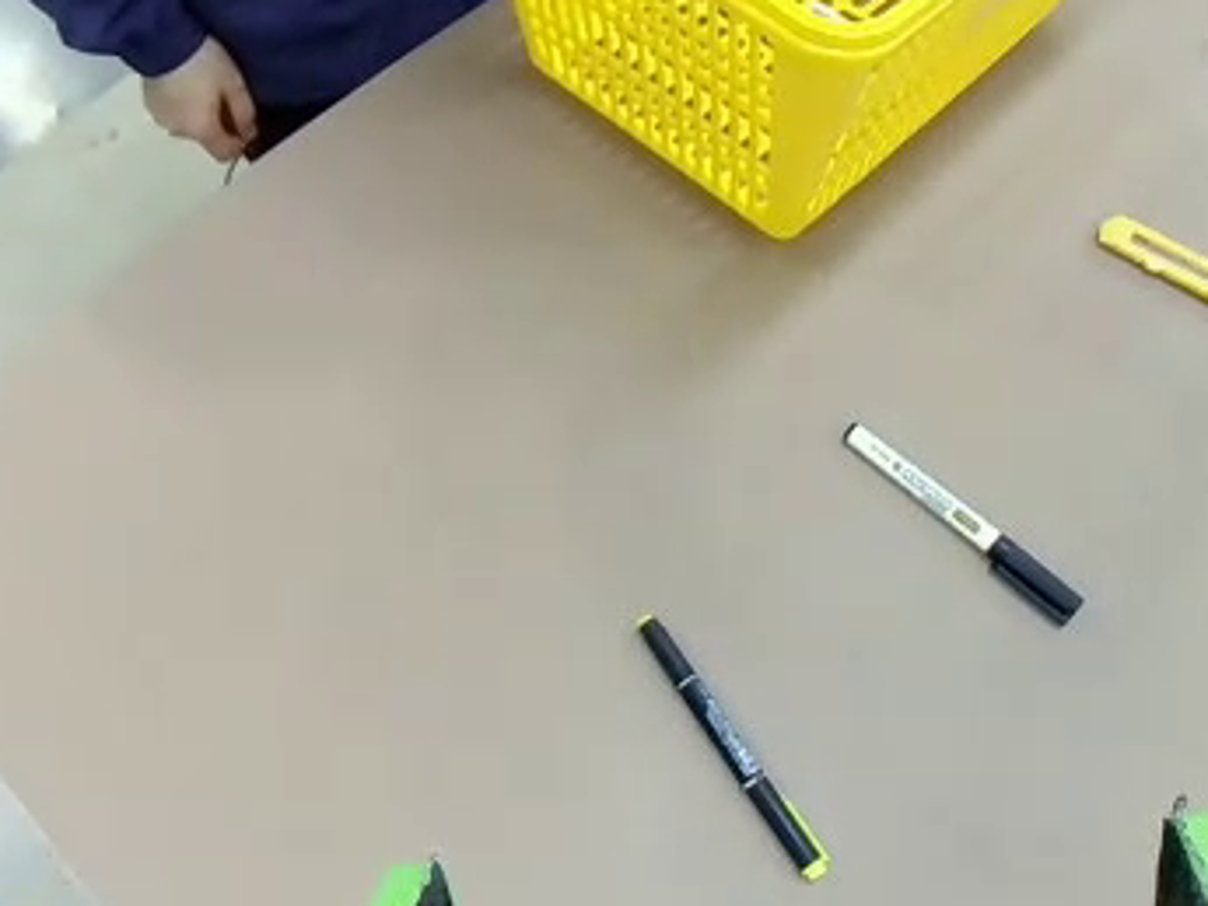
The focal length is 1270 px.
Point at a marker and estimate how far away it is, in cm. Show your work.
Pixel: (1052, 596)
Edges: (848, 429), (1073, 613)
Size in pixels = √((1073 - 848)² + (613 - 429)²) = 291 px
Actual size ≈ 13.7 cm
Depth = focal length · actual size / size in pixels = 1270 · 13.7 / 291 = 59.8 cm
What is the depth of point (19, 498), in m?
0.551
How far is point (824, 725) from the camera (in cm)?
54.0
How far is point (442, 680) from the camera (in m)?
0.534
